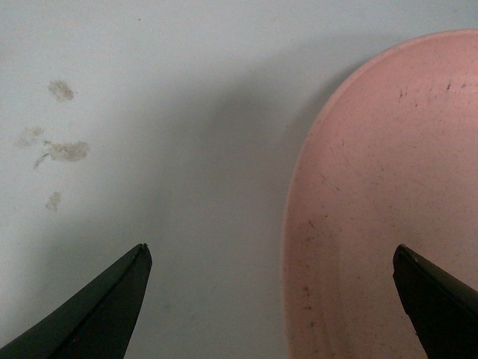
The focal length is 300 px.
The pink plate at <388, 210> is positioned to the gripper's right.
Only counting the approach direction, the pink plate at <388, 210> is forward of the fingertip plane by 32 mm.
